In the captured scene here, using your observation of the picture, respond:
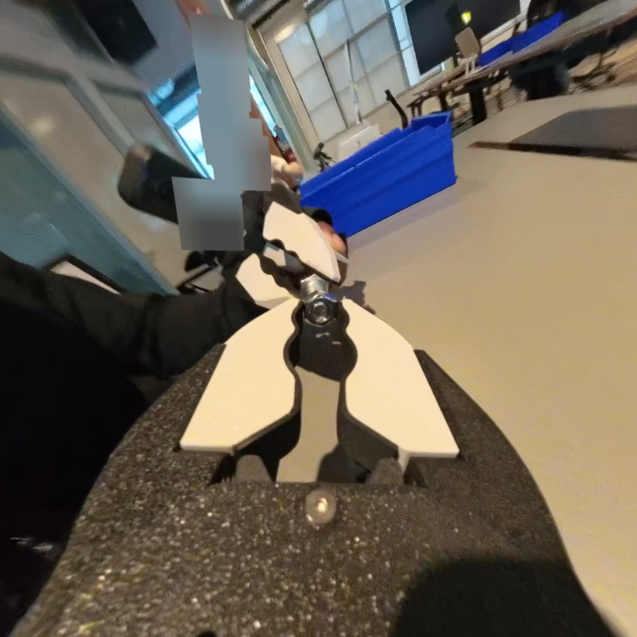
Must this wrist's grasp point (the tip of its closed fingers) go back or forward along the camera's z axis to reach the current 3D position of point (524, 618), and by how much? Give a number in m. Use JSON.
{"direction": "back", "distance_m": 0.106}

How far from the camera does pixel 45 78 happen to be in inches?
87.45

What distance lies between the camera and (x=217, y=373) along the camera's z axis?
0.265ft

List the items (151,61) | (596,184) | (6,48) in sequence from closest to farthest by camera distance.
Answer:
(596,184) < (6,48) < (151,61)

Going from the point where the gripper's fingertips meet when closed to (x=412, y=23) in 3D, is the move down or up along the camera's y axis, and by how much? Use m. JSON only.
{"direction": "up", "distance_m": 4.646}

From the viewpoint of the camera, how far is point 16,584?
0.743 ft

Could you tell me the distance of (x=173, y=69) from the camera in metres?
3.352

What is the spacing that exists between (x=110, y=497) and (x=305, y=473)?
153 mm

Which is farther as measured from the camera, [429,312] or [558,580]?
[429,312]

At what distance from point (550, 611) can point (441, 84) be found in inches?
194.39

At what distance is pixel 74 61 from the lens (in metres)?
2.460

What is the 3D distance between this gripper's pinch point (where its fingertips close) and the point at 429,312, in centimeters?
14.5

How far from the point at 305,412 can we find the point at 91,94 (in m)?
3.774

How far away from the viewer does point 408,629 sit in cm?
3.6

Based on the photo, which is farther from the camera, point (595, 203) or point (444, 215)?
point (444, 215)

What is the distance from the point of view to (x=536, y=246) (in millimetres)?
242

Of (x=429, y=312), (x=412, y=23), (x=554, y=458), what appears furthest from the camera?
(x=412, y=23)

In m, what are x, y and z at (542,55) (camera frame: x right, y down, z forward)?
(1.612, -1.889, 1.923)

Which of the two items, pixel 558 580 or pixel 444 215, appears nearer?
pixel 558 580

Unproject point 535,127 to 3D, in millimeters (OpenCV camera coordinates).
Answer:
(378, -332, 465)

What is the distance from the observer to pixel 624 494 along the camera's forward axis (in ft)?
0.356

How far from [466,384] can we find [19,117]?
3175 mm

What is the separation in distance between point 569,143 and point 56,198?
9.630 feet

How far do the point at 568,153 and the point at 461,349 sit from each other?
36.9 cm

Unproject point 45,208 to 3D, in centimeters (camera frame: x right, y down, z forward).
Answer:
(-201.0, -80.9, 197.1)

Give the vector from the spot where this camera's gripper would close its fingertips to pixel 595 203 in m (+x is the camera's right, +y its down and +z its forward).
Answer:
(0.255, -0.095, 0.103)

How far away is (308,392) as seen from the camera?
0.799 ft
